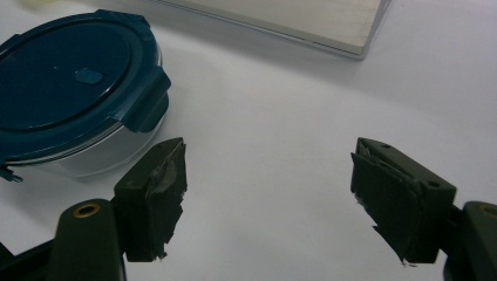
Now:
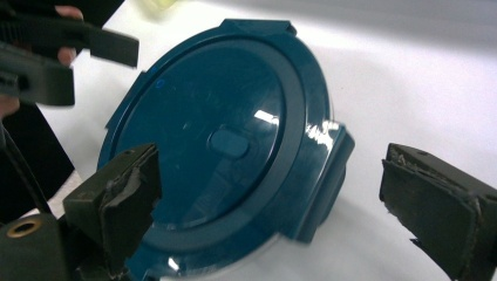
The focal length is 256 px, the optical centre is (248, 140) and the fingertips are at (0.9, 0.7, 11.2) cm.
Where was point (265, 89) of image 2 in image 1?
[119, 49]
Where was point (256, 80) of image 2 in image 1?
[113, 44]
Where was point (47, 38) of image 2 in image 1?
out of view
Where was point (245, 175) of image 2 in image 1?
[98, 93]
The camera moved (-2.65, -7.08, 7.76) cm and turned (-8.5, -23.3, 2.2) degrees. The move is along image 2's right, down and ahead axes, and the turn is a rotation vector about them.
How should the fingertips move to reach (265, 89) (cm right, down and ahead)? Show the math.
Same point in image 1: (119, 49)
Lens distortion: small
Without the rotation = (119, 49) rotated by (8.5, 23.3, -2.2) degrees = (225, 19)
Disparity in y = 19 - 89 = -70 px
Pixels from centre = 19 - 140 = -121 px
Depth = (focal length * move down - pixels from centre * move ahead) / disparity = (256 * (-7.08) - (-121) * 7.76) / (-70) = (-1812.48 - (-938.96)) / (-70) = -873.52 / (-70) = 12.5 cm
Right of the camera = (x - centre x) * depth / focal length = (265 - 248) * 12.5 / 256 = 0.8 cm
Down from the camera = (y - centre y) * depth / focal length = (89 - 140) * 12.5 / 256 = -2.5 cm
Offset = (right, down, depth) - fingertips = (0.8, -2.5, 12.5) - (0.9, 0.7, 11.2) = (-0.1, -3.2, 1.3) cm
Between the fingers? no
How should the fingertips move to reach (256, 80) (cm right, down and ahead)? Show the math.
Same point in image 1: (113, 44)
Lens distortion: small
Without the rotation = (113, 44) rotated by (8.5, 23.3, -2.2) degrees = (220, 16)
Disparity in y = 16 - 80 = -64 px
Pixels from centre = 16 - 140 = -124 px
Depth = (focal length * move down - pixels from centre * move ahead) / disparity = (256 * (-7.08) - (-124) * 7.76) / (-64) = (-1812.48 - (-962.24)) / (-64) = -850.24 / (-64) = 13.3 cm
Right of the camera = (x - centre x) * depth / focal length = (256 - 248) * 13.3 / 256 = 0.4 cm
Down from the camera = (y - centre y) * depth / focal length = (80 - 140) * 13.3 / 256 = -3.1 cm
Offset = (right, down, depth) - fingertips = (0.4, -3.1, 13.3) - (0.9, 0.7, 11.2) = (-0.5, -3.8, 2.1) cm
Between the fingers? no
